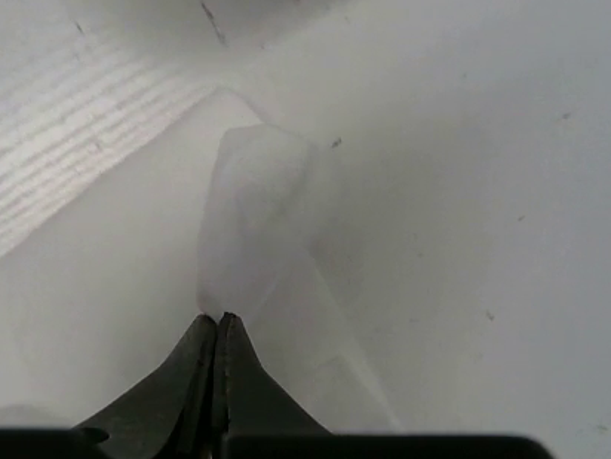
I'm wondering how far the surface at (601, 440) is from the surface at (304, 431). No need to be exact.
About 20 cm, straight-line.
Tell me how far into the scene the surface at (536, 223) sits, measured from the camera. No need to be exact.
Looks like 22 cm.
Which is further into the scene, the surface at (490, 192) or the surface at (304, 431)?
The surface at (490, 192) is more distant.
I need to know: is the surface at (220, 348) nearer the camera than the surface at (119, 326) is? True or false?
True
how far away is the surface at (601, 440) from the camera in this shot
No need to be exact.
It's roughly 23 cm from the lens.
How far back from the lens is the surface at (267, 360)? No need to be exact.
The surface at (267, 360) sits about 19 cm away.
